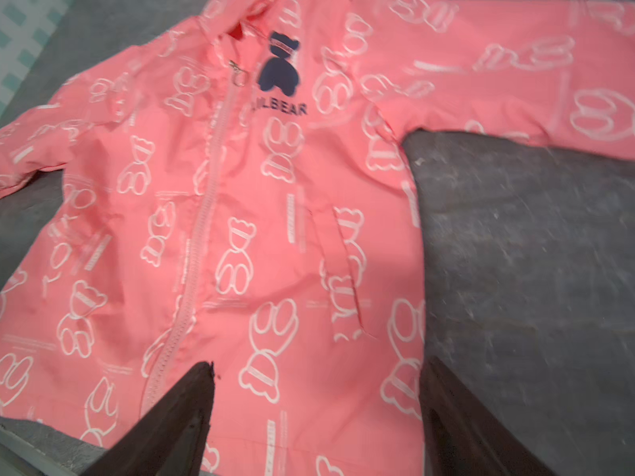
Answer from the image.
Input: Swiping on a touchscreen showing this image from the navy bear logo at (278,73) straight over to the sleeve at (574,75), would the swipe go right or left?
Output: Right.
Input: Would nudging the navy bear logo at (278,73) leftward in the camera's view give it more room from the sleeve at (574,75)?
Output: Yes.
